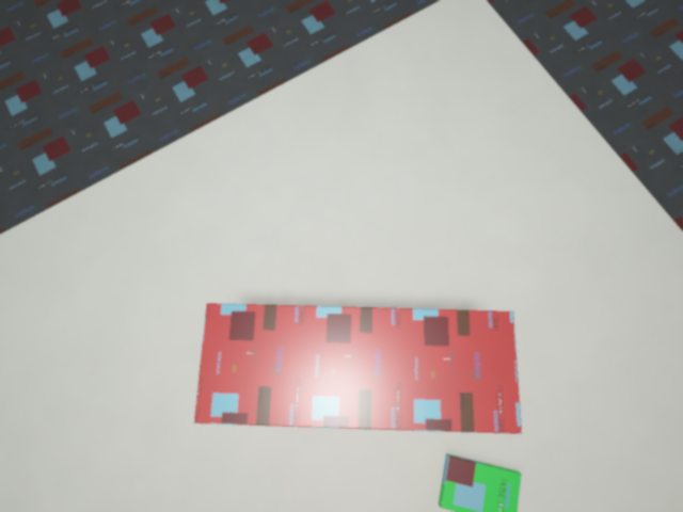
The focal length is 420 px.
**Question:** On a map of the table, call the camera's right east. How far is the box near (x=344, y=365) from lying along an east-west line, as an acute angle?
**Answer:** 2 degrees

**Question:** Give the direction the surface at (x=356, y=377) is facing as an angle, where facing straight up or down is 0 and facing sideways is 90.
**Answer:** 0 degrees

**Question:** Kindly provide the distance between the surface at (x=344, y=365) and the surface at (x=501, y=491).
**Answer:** 20.8 centimetres

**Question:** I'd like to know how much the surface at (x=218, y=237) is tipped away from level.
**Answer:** 0 degrees

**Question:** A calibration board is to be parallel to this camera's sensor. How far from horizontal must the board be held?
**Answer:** 14 degrees

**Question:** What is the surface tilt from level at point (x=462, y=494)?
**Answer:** 0 degrees

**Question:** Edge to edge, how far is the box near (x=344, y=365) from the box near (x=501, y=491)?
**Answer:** 3.7 centimetres

